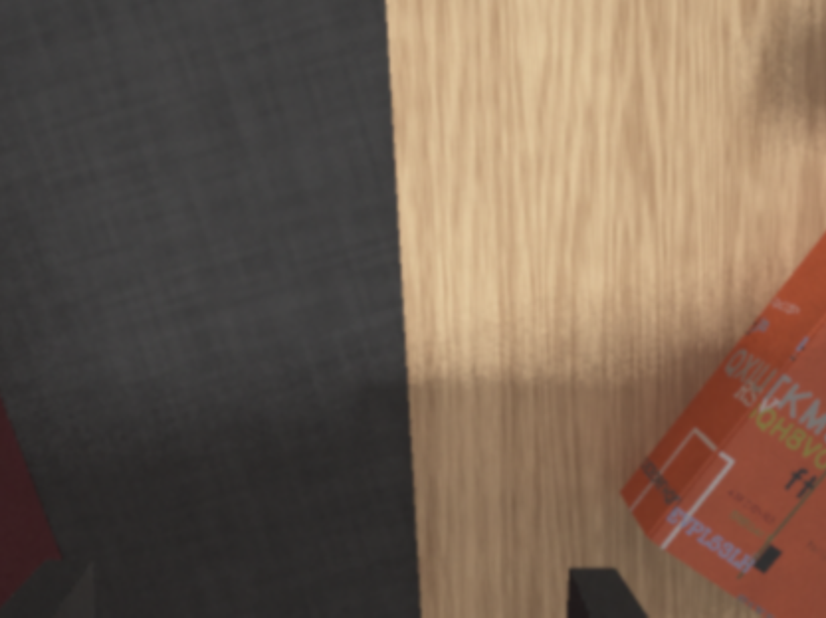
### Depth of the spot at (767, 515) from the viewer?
22.0 centimeters

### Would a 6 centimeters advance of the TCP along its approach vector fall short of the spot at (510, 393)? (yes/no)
yes

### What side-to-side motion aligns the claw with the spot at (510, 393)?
right 4.9 centimeters

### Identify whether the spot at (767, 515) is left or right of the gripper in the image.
right

